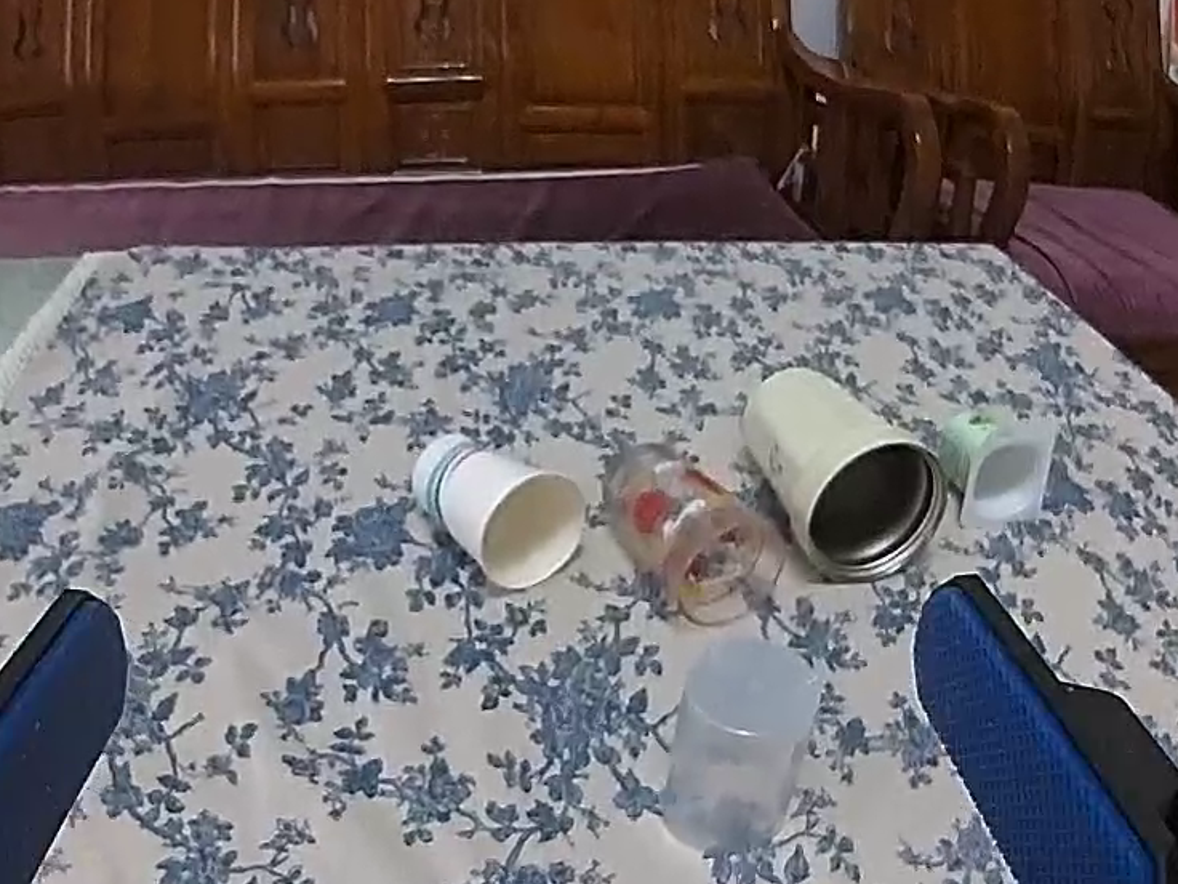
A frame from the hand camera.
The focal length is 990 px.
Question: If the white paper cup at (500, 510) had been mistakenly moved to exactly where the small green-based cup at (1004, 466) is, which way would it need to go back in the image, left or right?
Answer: Left

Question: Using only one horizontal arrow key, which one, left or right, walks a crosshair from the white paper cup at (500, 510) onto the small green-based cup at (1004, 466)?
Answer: Right

